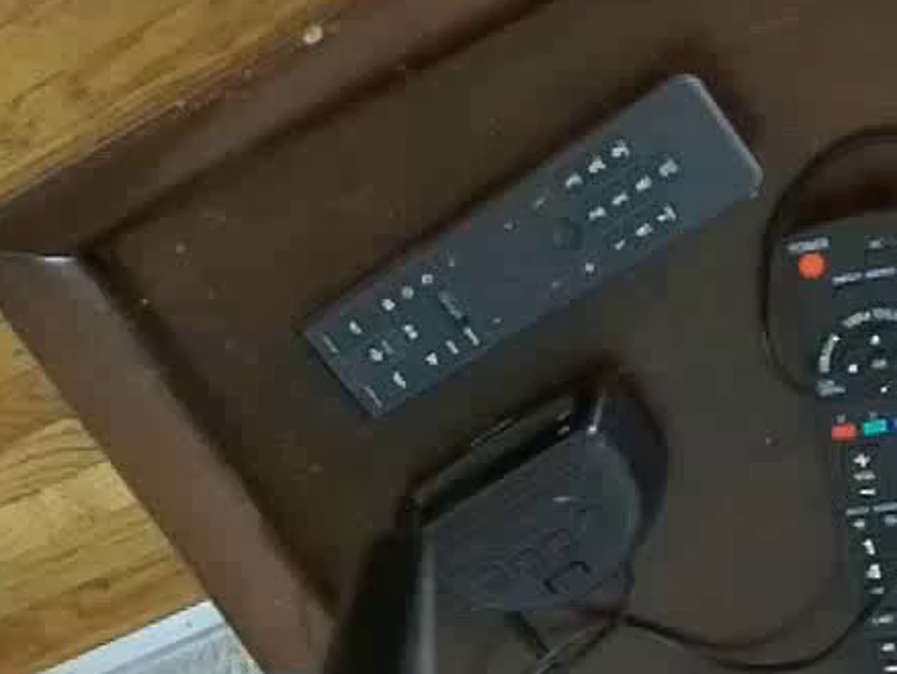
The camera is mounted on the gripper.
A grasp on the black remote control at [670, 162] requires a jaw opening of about 4.5 centimetres.
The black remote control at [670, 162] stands 2.5 centimetres high.
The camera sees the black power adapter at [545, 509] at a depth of 53.2 centimetres.
